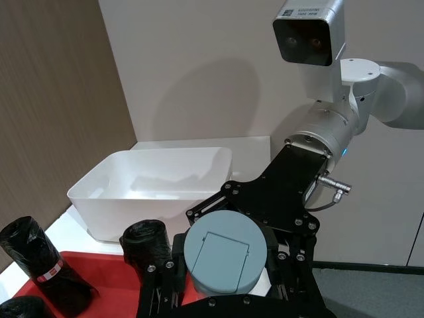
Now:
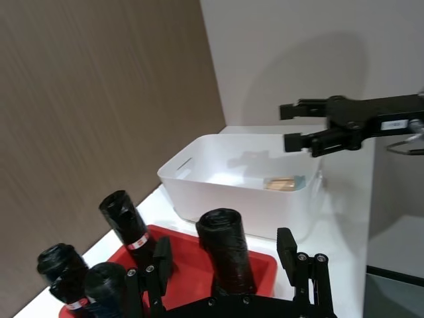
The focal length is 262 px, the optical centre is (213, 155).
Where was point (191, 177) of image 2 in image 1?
[104, 195]
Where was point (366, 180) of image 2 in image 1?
hidden
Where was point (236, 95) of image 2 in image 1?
[145, 111]
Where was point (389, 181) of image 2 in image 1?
hidden
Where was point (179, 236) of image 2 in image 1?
[98, 257]
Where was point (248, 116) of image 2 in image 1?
[158, 132]
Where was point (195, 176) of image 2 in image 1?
[108, 194]
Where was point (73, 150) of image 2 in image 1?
out of view
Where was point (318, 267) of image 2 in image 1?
on the gripper
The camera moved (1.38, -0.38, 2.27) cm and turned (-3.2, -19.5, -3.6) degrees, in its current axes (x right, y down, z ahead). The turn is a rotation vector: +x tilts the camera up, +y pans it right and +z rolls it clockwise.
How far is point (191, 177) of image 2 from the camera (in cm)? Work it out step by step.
Same point in image 1: (104, 195)
Lens distortion: small
Corrected for the turn = (104, 195) rotated by (3.2, 19.5, 3.6) degrees = (198, 174)
Shift in x = 198 - 191 = 7 px, too small to triangulate
Depth by eye ~ 61.1 cm
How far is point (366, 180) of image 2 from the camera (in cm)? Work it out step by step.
Same point in image 1: hidden, so can't triangulate
Depth by eye ~ 55.1 cm
